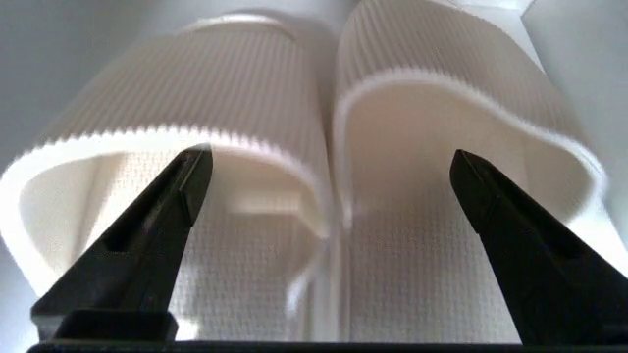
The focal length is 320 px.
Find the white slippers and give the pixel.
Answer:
[196, 98]

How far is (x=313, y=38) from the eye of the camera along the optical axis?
0.22 m

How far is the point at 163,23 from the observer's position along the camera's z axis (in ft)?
0.70
